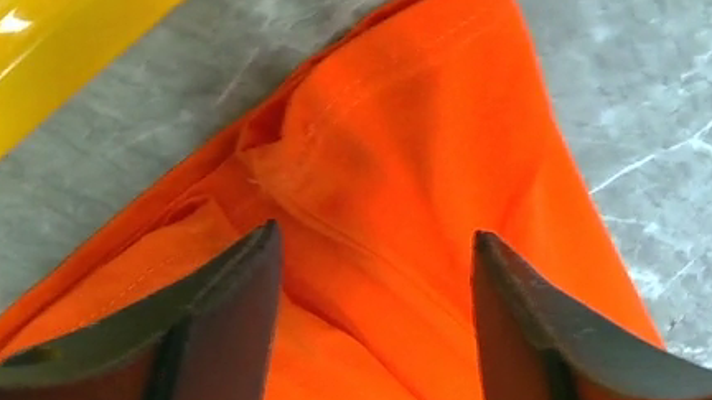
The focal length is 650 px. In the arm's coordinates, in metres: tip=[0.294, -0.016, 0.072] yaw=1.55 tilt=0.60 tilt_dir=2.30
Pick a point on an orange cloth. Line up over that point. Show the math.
Orange cloth: pixel (409, 140)
Spot straight below the gripper: (303, 150)
Error right in the image ≈ 0.034 m
Error up in the image ≈ -0.003 m
Image right, in the arm's axes = (cos(yaw), sin(yaw)) = (cos(1.55), sin(1.55)) = (0.021, 1.000)
Image up, in the arm's axes = (-sin(yaw), cos(yaw)) = (-1.000, 0.021)
Move = error right · image right + error up · image up = 0.034 · (0.021, 1.000) + (-0.003) · (-1.000, 0.021) = (0.004, 0.034) m
Goal = tip + move = (0.294, -0.016) + (0.004, 0.034) = (0.298, 0.018) m
Length of the move = √(0.004² + 0.034²) = 0.034 m
Lined up before the move (within 0.02 m)? 0.034 ≥ 0.02, so no
